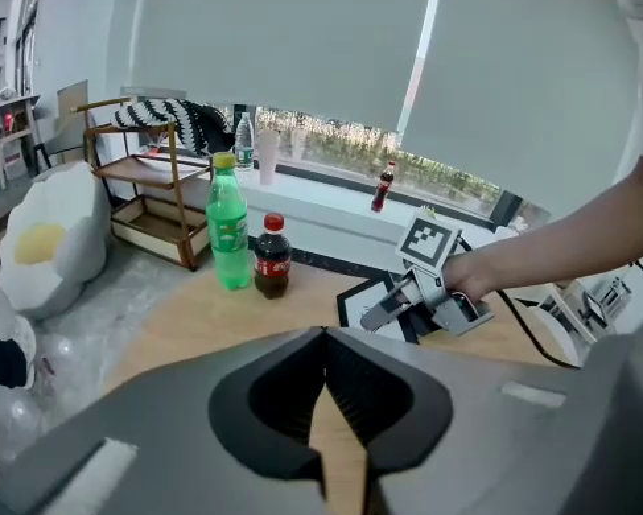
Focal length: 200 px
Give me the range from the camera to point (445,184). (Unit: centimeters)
In camera coordinates, point (445,184) has a depth of 105.6 centimetres.
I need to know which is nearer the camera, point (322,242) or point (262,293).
The nearer to the camera, of point (322,242) and point (262,293), is point (262,293).
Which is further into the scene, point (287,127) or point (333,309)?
In terms of distance to the camera, between point (287,127) and point (333,309) the larger belongs to point (287,127).
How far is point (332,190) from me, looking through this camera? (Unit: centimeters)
Point (332,190) lies at roughly 102.7 centimetres from the camera.
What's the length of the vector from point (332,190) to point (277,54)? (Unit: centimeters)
Between point (332,190) and point (277,54), the distance is 74.4 centimetres.
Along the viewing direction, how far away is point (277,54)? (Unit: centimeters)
Point (277,54) lies at roughly 64.4 centimetres from the camera.
